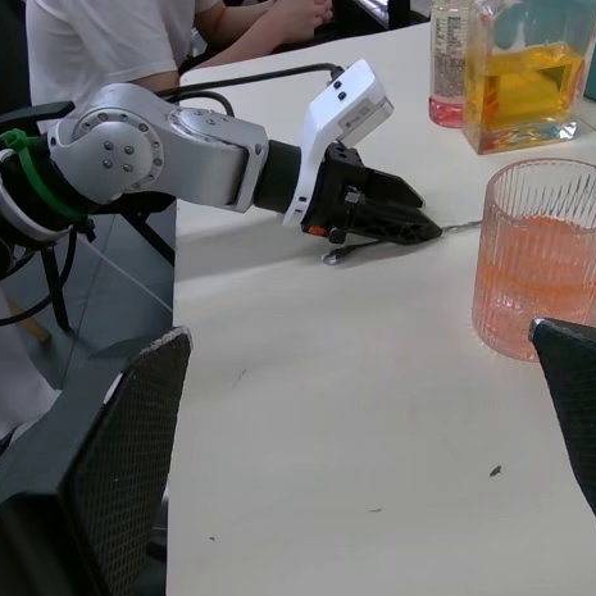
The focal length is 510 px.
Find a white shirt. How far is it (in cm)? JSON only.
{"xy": [87, 45], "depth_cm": 86.0}
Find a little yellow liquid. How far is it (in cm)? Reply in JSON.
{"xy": [521, 101], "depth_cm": 43.7}
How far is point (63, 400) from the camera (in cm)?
6.8
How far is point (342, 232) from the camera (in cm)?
36.2
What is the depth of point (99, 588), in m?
0.06
